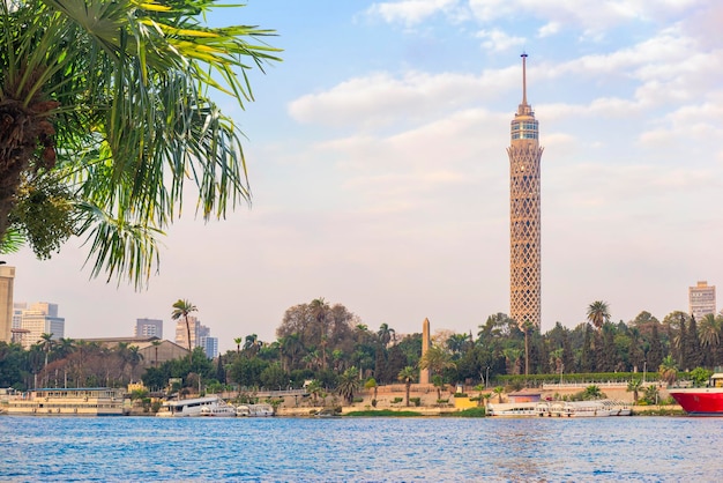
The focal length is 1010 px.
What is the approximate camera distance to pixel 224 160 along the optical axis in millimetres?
9641

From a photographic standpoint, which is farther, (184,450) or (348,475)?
(184,450)

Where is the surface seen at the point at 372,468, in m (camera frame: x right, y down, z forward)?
(0.57, 11.79, 52.47)

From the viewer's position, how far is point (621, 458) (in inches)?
2293

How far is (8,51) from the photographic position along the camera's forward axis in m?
9.10

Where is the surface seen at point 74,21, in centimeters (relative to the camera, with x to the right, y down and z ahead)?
(-243, -186, 855)

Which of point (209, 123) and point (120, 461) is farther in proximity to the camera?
point (120, 461)

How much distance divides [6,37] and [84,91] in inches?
47.0

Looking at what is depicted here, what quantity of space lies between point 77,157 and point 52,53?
8.47 feet

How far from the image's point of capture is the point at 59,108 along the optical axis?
956 centimetres

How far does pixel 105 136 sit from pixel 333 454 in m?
56.5

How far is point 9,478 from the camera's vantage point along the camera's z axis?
44.7 metres

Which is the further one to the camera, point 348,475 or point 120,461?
point 120,461

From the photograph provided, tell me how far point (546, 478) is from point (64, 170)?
37441 mm

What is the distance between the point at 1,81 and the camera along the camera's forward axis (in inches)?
368

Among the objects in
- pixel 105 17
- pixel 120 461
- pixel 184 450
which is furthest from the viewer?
pixel 184 450

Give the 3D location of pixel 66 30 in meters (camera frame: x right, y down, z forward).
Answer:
(-2.53, -1.81, 8.66)

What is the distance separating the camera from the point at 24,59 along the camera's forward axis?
931 cm

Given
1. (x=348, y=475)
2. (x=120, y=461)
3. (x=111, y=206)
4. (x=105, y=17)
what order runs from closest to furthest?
(x=105, y=17), (x=111, y=206), (x=348, y=475), (x=120, y=461)

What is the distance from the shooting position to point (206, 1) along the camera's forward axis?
32.8 ft

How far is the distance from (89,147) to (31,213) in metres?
1.19

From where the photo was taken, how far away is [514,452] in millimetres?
65125

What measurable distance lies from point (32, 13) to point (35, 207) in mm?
2504
